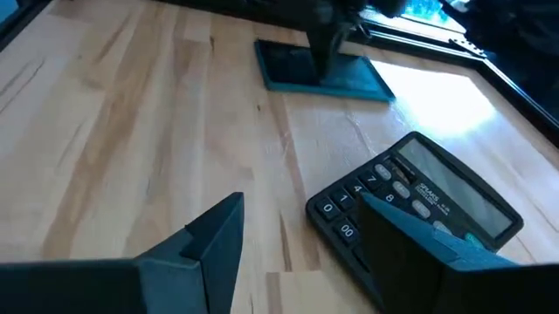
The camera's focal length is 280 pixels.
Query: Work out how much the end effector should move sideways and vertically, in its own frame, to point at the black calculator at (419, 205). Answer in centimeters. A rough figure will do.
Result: 11 cm right, 6 cm down
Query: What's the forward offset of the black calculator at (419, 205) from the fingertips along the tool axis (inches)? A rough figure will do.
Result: about 4 in
